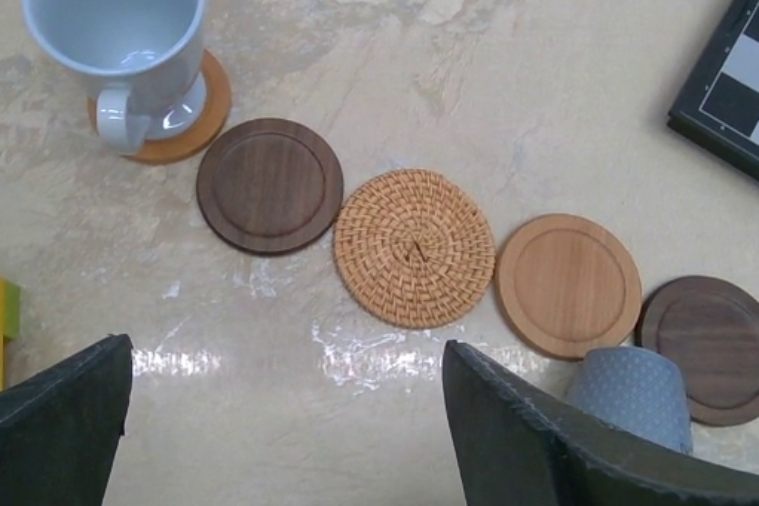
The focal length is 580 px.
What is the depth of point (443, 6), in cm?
40.4
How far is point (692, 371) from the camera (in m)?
0.337
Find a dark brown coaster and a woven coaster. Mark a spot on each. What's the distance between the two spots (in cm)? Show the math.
Dark brown coaster: pixel (271, 175), depth: about 35.7 cm
Woven coaster: pixel (413, 239), depth: about 35.0 cm
Difference across the image: about 9.5 cm
Depth difference = 35.7 - 35.0 = 0.7 cm
Distance = sqrt(difference across the image^2 + depth difference^2) = sqrt(9.5^2 + 0.7^2) = 9.5 cm
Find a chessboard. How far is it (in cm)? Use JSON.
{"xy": [730, 106], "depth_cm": 37.0}
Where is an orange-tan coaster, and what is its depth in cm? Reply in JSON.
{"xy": [168, 150], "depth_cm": 35.7}
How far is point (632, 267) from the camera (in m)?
0.351
